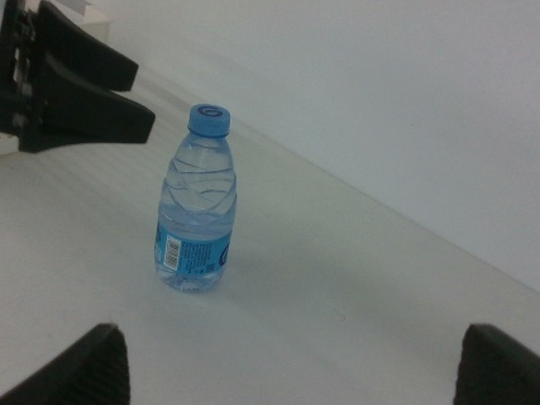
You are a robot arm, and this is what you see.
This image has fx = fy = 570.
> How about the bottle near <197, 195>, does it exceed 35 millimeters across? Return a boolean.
true
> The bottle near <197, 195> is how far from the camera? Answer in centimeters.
44.3 centimeters
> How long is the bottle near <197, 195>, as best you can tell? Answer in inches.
6.4 inches
